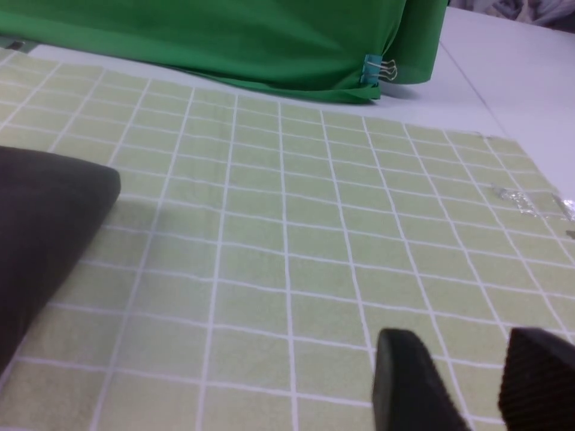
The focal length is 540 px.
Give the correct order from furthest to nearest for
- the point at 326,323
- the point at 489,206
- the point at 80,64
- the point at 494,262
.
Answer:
the point at 80,64, the point at 489,206, the point at 494,262, the point at 326,323

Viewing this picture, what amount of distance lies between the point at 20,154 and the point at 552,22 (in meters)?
1.289

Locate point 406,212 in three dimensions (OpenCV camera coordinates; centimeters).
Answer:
(10.2, -0.2, 47.0)

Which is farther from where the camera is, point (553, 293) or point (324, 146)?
point (324, 146)

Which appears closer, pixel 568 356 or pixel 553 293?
pixel 568 356

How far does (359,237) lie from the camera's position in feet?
1.387

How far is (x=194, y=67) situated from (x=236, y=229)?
0.996 ft

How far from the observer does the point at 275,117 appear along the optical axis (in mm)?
574

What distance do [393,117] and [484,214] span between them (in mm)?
192

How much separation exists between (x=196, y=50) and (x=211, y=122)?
144 mm

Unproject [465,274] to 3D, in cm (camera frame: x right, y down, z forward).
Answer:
(13.2, 4.4, 41.2)

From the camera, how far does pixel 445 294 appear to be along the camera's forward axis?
15.22 inches

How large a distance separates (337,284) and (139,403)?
15.7 cm

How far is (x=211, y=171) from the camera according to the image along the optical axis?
1.504ft

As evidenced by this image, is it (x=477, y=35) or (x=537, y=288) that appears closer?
(x=537, y=288)

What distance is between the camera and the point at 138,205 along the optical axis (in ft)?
1.303

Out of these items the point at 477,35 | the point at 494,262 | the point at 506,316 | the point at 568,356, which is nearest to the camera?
the point at 568,356

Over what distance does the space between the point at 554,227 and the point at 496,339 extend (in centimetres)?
18.9

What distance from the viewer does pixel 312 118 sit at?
590mm

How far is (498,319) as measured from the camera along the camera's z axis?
0.376m

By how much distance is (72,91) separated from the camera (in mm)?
527

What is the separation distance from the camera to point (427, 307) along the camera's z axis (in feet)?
1.214

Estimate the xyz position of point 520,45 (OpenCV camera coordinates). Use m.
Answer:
(0.448, -0.328, 1.078)
